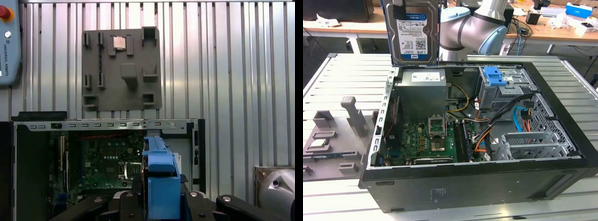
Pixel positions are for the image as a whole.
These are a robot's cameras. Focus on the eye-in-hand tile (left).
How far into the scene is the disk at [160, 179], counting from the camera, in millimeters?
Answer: 120 mm
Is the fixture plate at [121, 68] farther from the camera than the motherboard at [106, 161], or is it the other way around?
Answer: the motherboard
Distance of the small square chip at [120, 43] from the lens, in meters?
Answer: 0.481 m
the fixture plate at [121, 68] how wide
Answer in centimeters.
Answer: 21.0 cm
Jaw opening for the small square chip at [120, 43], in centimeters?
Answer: 3.3 cm
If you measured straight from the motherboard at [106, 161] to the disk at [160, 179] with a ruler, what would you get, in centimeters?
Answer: 37.5 cm
